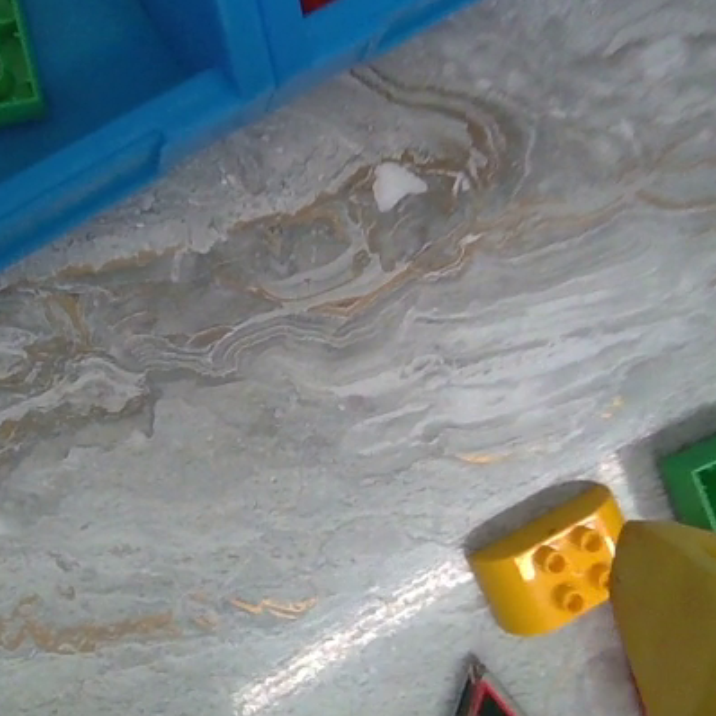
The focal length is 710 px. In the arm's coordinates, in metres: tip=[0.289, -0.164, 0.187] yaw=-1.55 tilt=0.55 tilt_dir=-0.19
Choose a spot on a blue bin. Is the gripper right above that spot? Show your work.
Blue bin: at (36, 211)
Spot straight below the gripper: (230, 435)
Error right in the image ≈ -0.060 m
Error up in the image ≈ 0.073 m
Image right, in the arm's axes = (cos(yaw), sin(yaw)) = (cos(-1.55), sin(-1.55)) = (0.021, -1.000)
Image up, in the arm's axes = (-sin(yaw), cos(yaw)) = (1.000, 0.021)
Move = error right * image right + error up * image up = -0.060 * (0.021, -1.000) + 0.073 * (1.000, 0.021) = (0.072, 0.062) m
New position = tip + move = (0.289, -0.164) + (0.072, 0.062) = (0.361, -0.102) m
Distance to move = sqrt(0.072^2 + 0.062^2) = 0.095 m
Lined up (within 0.02 m)? 0.095 >= 0.02, so no
